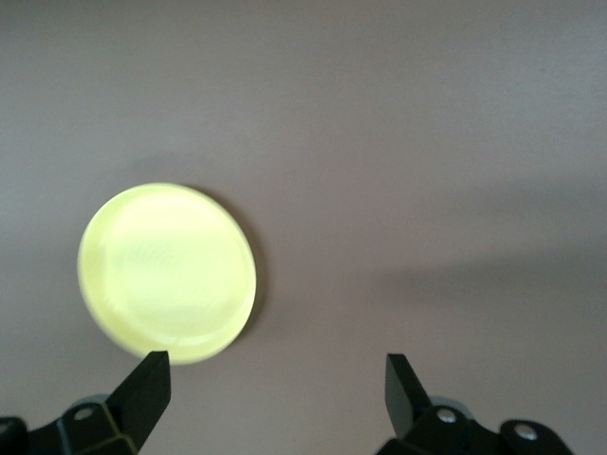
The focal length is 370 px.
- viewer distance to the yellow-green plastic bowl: 376 mm
